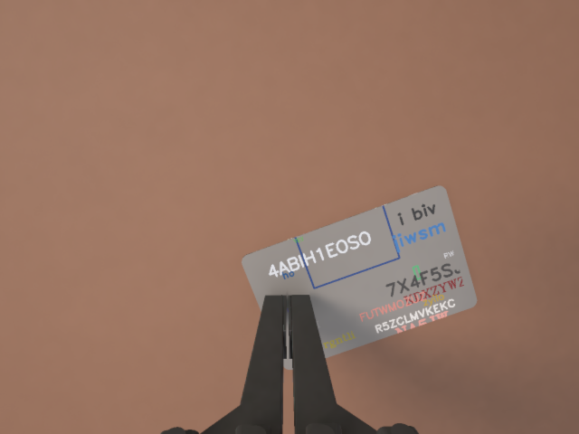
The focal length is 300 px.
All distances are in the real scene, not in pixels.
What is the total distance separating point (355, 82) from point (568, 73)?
0.08 metres

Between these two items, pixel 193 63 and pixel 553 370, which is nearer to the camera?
pixel 193 63

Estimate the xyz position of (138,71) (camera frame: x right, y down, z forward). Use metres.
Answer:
(-0.055, -0.053, 0.108)

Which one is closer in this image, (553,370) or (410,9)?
(410,9)

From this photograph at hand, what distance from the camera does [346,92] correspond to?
11.1 centimetres

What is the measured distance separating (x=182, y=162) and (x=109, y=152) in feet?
0.09

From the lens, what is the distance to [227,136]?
0.11m

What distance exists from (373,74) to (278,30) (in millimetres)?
38

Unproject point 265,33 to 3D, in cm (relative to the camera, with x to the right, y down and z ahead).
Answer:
(-0.9, -6.7, 10.7)

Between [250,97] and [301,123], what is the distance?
0.070ft

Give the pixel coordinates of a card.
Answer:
(371,271)

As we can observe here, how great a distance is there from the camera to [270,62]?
10.9cm

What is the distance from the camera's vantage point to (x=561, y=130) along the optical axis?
0.11 meters

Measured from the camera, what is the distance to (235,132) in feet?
0.37

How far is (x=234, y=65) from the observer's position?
10.9 centimetres

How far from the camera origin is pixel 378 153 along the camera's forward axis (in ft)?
0.38

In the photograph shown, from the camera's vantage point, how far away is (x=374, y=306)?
12.3 centimetres
